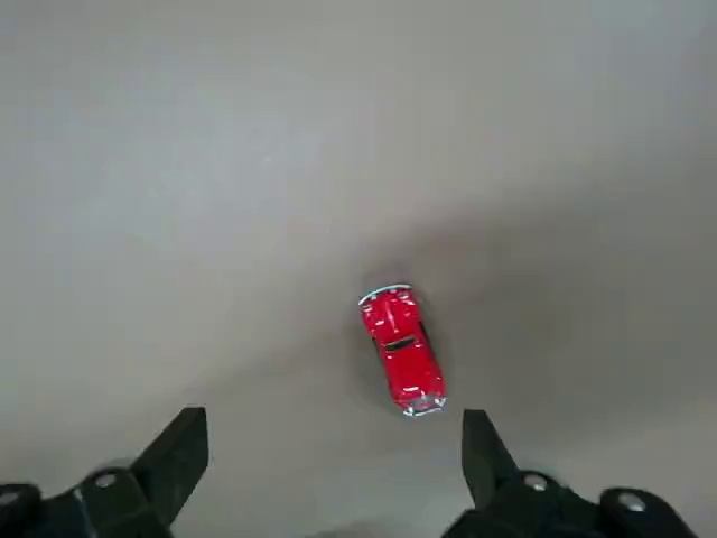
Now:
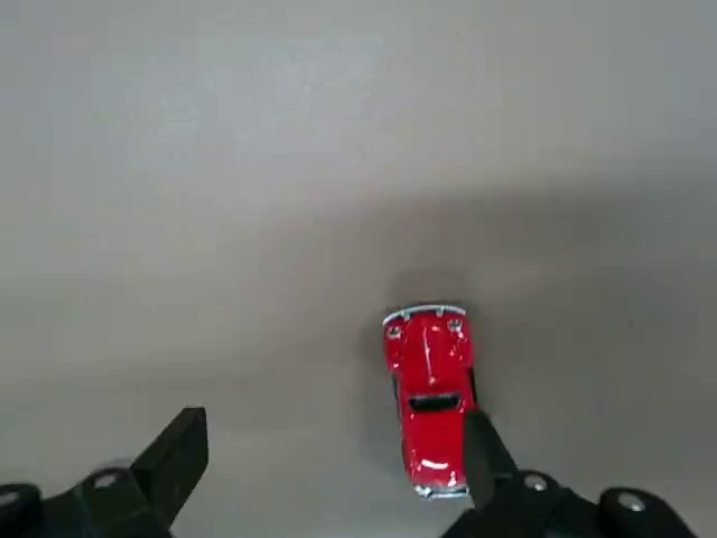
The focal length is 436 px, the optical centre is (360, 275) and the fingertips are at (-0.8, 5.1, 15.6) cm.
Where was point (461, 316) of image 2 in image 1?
[408, 289]
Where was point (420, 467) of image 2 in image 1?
[400, 391]
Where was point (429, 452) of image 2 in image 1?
[403, 379]
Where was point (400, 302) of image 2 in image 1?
[367, 290]
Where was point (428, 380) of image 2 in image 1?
[393, 332]
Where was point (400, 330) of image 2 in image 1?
[371, 306]
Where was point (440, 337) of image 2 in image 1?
[397, 305]
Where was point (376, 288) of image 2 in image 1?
[350, 285]
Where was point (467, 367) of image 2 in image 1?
[418, 320]
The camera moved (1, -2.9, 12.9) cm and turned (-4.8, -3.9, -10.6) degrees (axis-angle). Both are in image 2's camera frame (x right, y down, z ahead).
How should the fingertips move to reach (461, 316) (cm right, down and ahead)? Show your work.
Match in image 1: (408, 289)
Lens distortion: small
Corrected for the turn = (408, 289) rotated by (4.8, 3.9, 10.6) degrees = (438, 264)
Parallax in y = 264 - 316 = -52 px
Pixels from centre = 264 - 275 = -11 px
Depth = (focal length * move down - pixels from centre * move ahead) / parallax = (436 * (-2.9) - (-11) * 12.9) / (-52) = (-1264.4 - (-141.9)) / (-52) = -1122.5 / (-52) = 21.6 cm
Right of the camera = (x - centre x) * depth / focal length = (461 - 360) * 21.6 / 436 = 5.0 cm
Down from the camera = (y - centre y) * depth / focal length = (316 - 275) * 21.6 / 436 = 2.0 cm
From the fingertips = (right, down, depth) - fingertips = (5.0, 2.0, 21.6) - (-0.8, 5.1, 15.6) = (5.8, -3.1, 6.0) cm
If I closed now, would that point be between the fingertips? no
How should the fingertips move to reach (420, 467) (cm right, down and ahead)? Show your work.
Match in image 1: (400, 391)
Lens distortion: small
Corrected for the turn = (400, 391) rotated by (4.8, 3.9, 10.6) degrees = (410, 361)
Parallax in y = 361 - 467 = -106 px
Pixels from centre = 361 - 275 = 86 px
Depth = (focal length * move down - pixels from centre * move ahead) / parallax = (436 * (-2.9) - 86 * 12.9) / (-106) = (-1264.4 - 1109.4) / (-106) = -2373.8 / (-106) = 22.4 cm
Right of the camera = (x - centre x) * depth / focal length = (420 - 360) * 22.4 / 436 = 3.1 cm
Down from the camera = (y - centre y) * depth / focal length = (467 - 275) * 22.4 / 436 = 9.9 cm
From the fingertips = (right, down, depth) - fingertips = (3.1, 9.9, 22.4) - (-0.8, 5.1, 15.6) = (3.9, 4.8, 6.8) cm
If I closed now, would that point be between the fingertips? no
